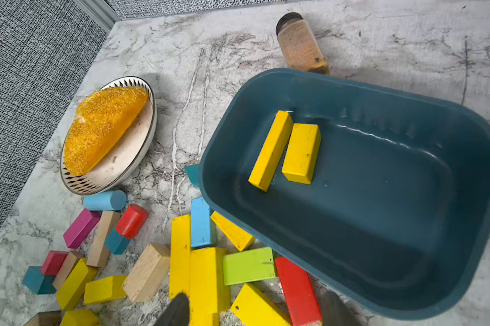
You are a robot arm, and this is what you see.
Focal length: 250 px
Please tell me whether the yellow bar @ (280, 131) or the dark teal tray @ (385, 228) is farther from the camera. The yellow bar.
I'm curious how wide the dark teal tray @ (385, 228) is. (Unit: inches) 6.6 inches.
